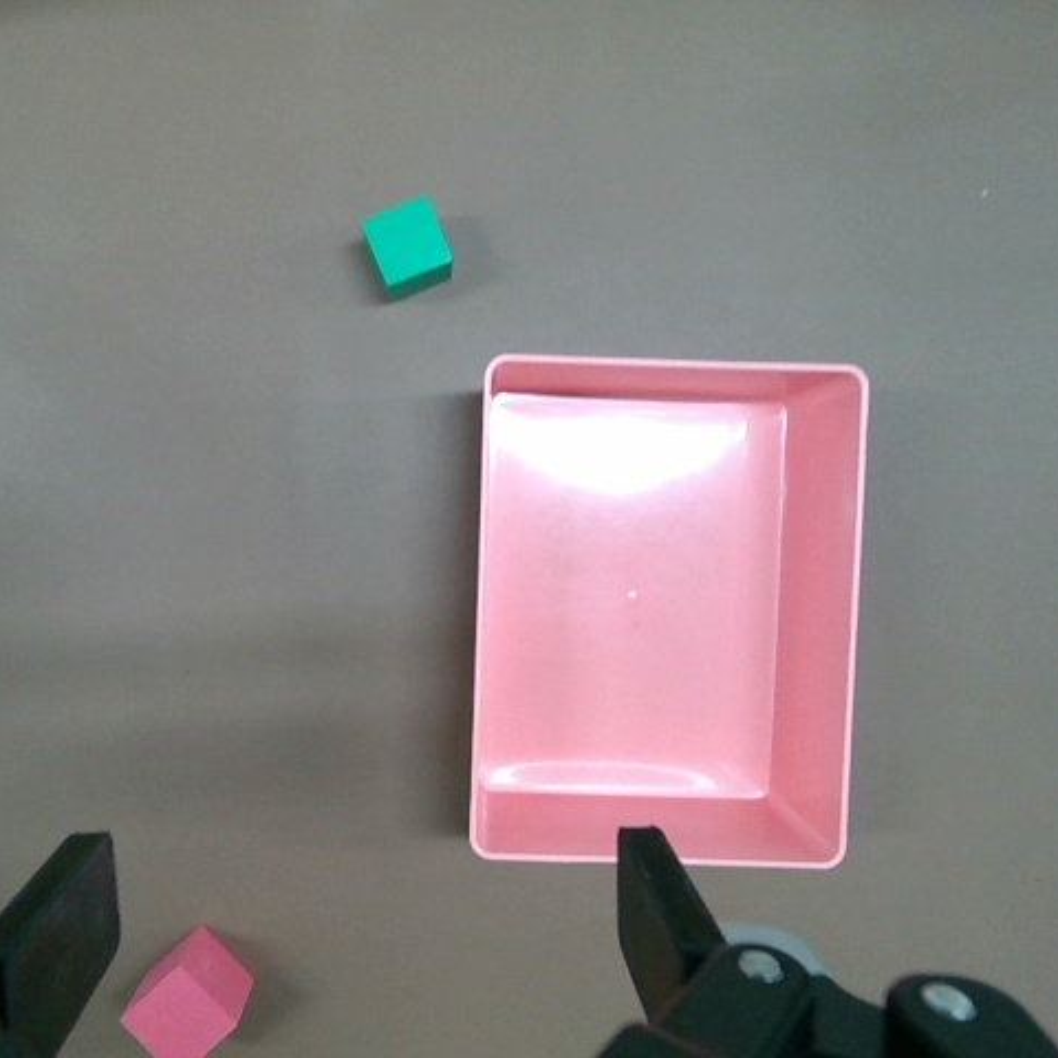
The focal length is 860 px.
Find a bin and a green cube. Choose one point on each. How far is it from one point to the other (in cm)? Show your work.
Bin: pixel (664, 382), depth ~ 58.3 cm
Green cube: pixel (406, 245), depth ~ 58.6 cm
Offset in the image plane ~ 20.0 cm
Depth offset = 58.6 - 58.3 = 0.3 cm
Straight-line distance = sqrt(offset in the image plane**2 + depth offset**2) = sqrt(20.0**2 + 0.3**2) = 20.0 cm
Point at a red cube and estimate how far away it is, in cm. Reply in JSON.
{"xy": [190, 988], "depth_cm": 59.9}
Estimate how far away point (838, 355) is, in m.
0.632
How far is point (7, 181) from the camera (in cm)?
63.8
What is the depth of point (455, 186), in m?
0.632
